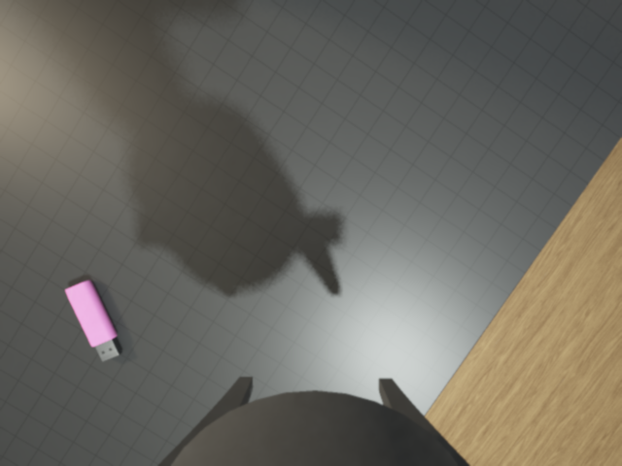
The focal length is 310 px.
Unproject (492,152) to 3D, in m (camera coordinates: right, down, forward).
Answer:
(0.119, -0.052, 0.205)

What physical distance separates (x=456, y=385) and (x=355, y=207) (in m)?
1.18

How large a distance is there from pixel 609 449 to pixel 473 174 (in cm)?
159.0

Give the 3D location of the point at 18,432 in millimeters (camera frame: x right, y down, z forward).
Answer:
(-201, 137, 215)

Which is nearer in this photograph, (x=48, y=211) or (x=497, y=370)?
(x=48, y=211)

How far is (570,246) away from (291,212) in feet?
4.19

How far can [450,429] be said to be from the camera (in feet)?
3.72

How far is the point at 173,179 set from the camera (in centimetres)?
20.5

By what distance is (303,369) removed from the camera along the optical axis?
8.42 inches

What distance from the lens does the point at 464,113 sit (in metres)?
0.20

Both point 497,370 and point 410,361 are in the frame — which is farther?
point 497,370

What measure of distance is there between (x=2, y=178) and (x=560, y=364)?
1.51 metres

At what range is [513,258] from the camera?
0.21 meters

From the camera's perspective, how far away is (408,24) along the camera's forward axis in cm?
19.9

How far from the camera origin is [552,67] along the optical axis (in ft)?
0.66

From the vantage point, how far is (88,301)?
0.20 metres

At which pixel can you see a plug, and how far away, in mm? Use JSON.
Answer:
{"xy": [94, 319], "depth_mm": 203}
